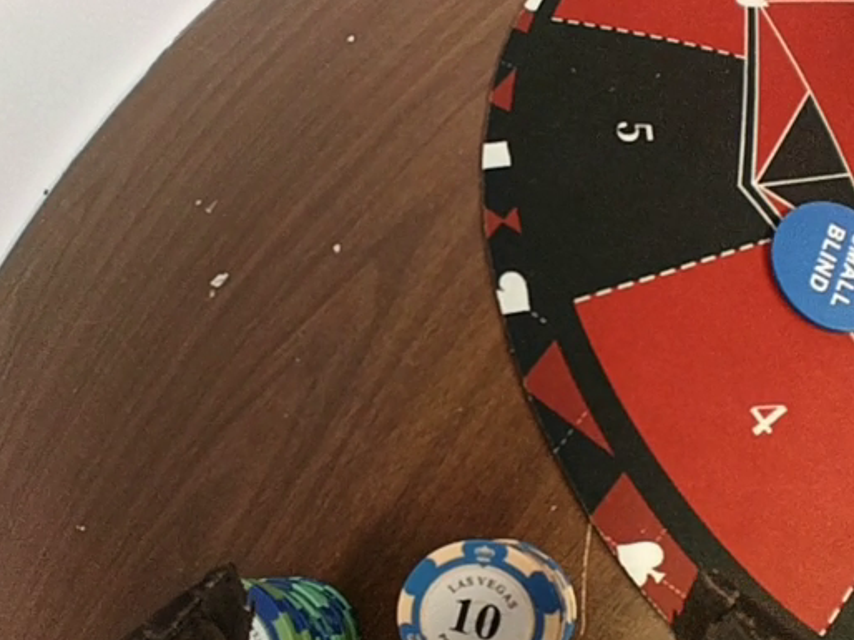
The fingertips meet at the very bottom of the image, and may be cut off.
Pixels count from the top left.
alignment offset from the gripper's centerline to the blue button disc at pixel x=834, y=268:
Right 126 mm, up 37 mm.
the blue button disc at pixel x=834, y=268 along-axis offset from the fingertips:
91 mm.
